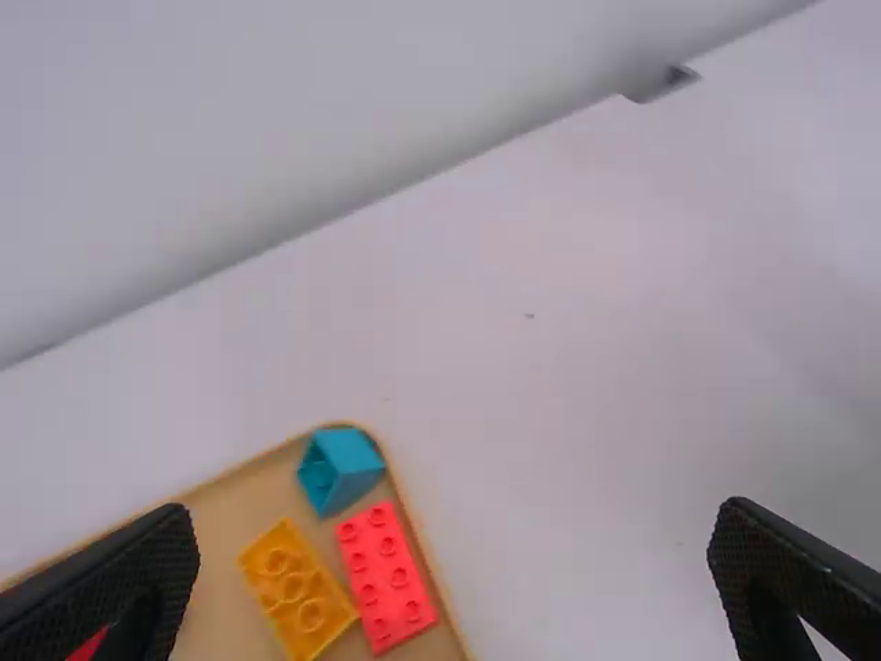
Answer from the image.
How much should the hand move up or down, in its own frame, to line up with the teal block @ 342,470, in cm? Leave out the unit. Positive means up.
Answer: -10.7
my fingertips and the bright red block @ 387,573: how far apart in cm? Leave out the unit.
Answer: 17.9
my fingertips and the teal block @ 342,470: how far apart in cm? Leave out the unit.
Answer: 18.7
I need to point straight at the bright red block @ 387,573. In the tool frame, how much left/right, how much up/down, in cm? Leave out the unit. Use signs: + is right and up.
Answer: (-3.1, -14.0)
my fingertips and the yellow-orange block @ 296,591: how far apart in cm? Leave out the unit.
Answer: 18.8
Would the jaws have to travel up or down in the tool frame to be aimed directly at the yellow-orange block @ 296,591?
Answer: down
